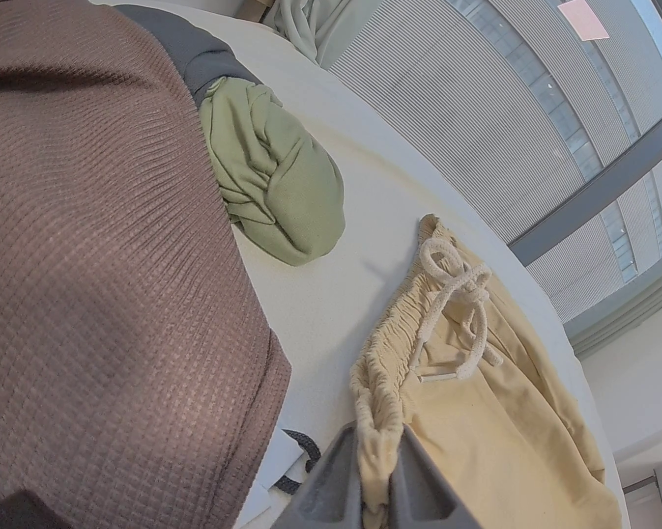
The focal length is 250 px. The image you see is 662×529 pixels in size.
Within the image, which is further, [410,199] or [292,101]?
[410,199]

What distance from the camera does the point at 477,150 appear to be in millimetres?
1000

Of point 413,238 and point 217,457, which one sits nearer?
point 217,457

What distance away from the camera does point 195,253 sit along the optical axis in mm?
82

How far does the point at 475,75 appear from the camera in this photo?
0.816m

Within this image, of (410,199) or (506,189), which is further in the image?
(506,189)

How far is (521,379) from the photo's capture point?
14.8 cm

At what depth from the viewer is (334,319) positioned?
13.0 centimetres

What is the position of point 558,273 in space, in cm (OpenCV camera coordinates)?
(129.2, 2.1, 111.8)

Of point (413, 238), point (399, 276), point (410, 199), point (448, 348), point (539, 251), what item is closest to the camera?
point (448, 348)

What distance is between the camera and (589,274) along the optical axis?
1.066 meters

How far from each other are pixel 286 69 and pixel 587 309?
1.966 metres

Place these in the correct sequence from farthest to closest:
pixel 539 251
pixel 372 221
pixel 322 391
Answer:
pixel 539 251 → pixel 372 221 → pixel 322 391

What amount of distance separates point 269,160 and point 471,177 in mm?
1231

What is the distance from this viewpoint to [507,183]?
1.050m

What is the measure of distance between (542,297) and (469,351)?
3.973 feet

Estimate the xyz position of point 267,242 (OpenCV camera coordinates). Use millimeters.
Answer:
(-34, -12, 135)

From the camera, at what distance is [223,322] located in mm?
79

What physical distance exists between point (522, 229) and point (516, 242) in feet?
0.288

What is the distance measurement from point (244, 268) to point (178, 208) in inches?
1.31

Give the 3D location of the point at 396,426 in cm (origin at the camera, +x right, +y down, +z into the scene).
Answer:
(1.8, 4.8, 6.5)

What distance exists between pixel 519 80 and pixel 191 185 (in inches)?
51.33

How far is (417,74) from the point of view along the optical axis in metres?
0.874
